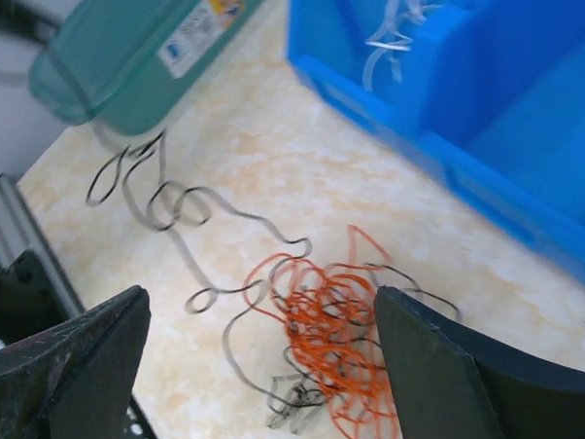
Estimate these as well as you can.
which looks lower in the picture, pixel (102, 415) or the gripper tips pixel (102, 415)
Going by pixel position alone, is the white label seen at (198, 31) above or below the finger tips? above
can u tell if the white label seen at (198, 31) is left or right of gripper left
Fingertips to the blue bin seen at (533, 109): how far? 11.2 inches
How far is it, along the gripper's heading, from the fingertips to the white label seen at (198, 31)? 16.3 inches
